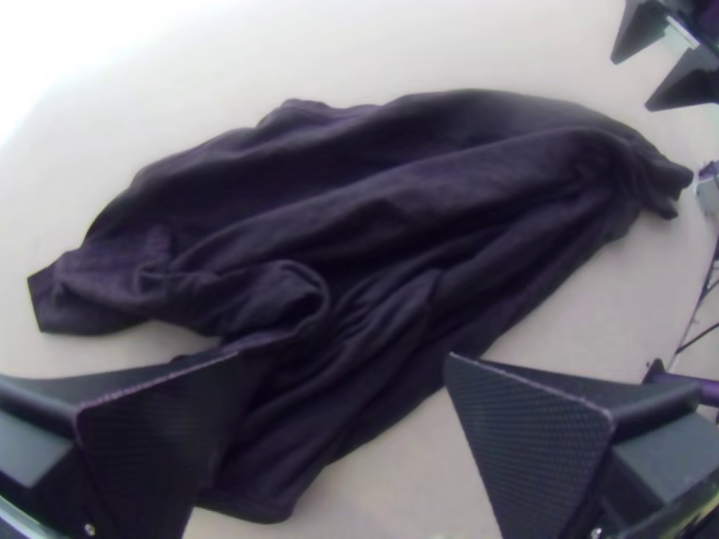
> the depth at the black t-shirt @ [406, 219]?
228mm.
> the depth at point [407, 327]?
220mm.
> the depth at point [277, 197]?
247mm.
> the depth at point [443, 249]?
239mm.
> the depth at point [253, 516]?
212mm.
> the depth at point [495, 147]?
252mm.
